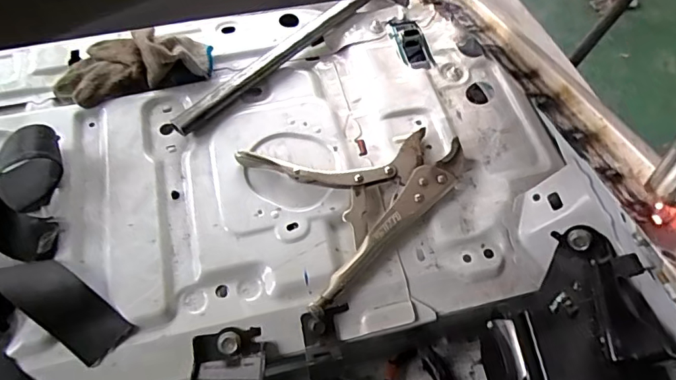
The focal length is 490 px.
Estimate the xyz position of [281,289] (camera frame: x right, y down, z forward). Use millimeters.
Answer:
(-50, 89, 438)

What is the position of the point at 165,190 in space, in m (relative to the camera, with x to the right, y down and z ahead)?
(-0.172, 0.001, 0.491)

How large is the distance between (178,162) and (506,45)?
1.162ft

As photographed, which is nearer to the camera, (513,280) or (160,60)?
(513,280)

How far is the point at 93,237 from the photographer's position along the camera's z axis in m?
0.466

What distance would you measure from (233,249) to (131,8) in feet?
0.727

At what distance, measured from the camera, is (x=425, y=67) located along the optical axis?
0.553 m

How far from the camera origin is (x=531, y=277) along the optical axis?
1.500ft

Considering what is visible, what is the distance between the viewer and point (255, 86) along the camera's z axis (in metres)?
0.538

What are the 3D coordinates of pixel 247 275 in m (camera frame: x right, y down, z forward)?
(-0.082, 0.077, 0.448)

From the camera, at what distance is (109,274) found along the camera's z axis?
44.8 centimetres

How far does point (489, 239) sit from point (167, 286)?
29.8 centimetres

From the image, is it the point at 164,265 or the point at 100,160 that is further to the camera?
the point at 100,160

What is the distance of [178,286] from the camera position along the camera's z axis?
44.7 cm

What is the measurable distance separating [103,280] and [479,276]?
0.341 metres

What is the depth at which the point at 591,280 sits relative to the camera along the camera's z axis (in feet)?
1.403

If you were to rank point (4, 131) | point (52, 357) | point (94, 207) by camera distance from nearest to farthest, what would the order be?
point (52, 357) < point (94, 207) < point (4, 131)

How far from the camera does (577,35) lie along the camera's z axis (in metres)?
2.184

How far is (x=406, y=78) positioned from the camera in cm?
54.1

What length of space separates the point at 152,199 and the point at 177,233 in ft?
0.148

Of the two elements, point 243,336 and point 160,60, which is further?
point 160,60

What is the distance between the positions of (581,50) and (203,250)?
2.164 ft

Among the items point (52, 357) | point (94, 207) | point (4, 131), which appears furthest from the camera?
point (4, 131)
